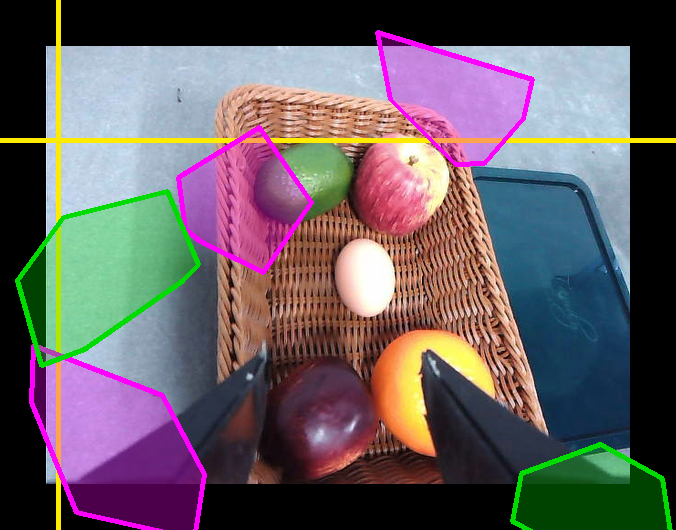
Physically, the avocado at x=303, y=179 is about 0.078 m in length.
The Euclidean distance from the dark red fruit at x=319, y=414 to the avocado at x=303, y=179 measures 0.156 m.
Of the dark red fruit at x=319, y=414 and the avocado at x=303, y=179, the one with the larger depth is the avocado.
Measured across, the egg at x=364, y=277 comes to 0.043 m.
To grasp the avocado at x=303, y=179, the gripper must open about 0.052 m.
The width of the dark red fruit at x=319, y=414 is 0.068 m.
